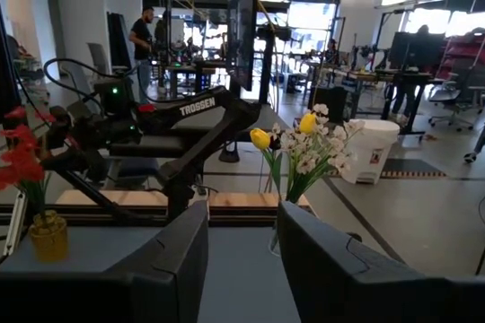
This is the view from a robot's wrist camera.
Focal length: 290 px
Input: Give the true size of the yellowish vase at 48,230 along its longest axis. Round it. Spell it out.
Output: Eleven centimetres
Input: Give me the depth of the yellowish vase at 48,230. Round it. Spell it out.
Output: Sixty-one centimetres
